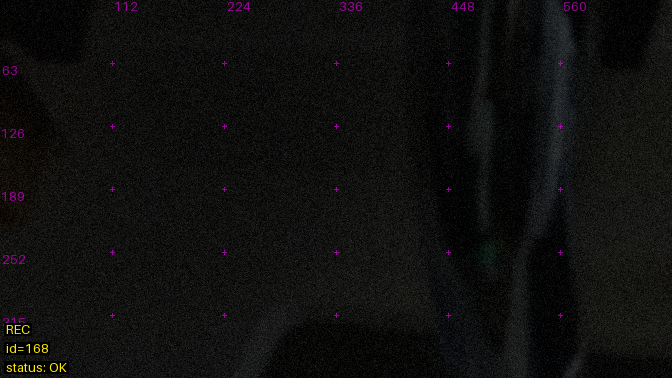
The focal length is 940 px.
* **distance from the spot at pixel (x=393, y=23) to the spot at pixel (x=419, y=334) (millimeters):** 177
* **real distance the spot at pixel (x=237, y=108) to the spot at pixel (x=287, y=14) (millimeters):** 76
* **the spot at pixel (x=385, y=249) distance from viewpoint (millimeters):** 549
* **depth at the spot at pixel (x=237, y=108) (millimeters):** 602
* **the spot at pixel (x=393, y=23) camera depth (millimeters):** 529
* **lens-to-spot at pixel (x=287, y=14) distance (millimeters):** 556
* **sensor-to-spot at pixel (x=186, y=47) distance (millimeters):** 581
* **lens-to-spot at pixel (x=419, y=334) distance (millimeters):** 539
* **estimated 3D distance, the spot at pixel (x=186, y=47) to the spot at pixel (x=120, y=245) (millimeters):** 132
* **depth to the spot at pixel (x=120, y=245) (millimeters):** 622
